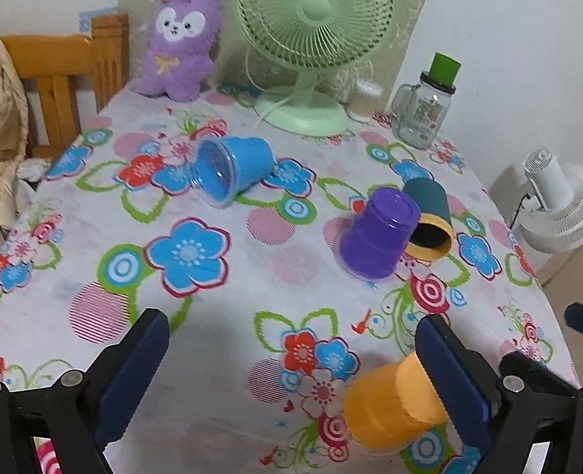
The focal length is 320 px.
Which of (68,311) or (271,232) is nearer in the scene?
(68,311)

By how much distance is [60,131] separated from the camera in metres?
0.580

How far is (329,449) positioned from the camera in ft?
0.669

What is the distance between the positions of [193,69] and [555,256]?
1.477 metres

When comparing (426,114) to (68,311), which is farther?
(426,114)

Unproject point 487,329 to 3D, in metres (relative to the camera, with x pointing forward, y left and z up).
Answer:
(0.309, -0.226, -0.109)

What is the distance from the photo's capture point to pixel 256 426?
0.681ft

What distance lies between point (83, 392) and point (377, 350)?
0.254m

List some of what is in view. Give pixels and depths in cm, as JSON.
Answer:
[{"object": "blue cup", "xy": [231, 169], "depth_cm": 31.0}, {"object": "purple cup", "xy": [377, 234], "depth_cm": 28.9}, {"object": "green lid", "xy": [444, 70], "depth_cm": 46.4}, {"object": "green desk fan", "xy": [315, 25], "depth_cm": 34.0}, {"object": "purple plush toy", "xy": [180, 41], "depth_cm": 43.8}, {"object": "orange cup", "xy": [390, 409], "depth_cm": 17.3}]

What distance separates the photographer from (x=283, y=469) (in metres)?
0.188

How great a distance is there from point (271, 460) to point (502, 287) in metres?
0.354

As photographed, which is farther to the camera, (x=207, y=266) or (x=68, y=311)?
(x=207, y=266)

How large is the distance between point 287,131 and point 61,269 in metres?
0.392

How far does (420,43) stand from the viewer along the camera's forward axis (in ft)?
1.773

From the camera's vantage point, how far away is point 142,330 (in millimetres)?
94

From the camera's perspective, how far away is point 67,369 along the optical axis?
0.636 feet

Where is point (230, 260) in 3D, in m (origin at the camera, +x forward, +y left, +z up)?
(0.307, 0.059, -0.023)

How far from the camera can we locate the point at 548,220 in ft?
2.101
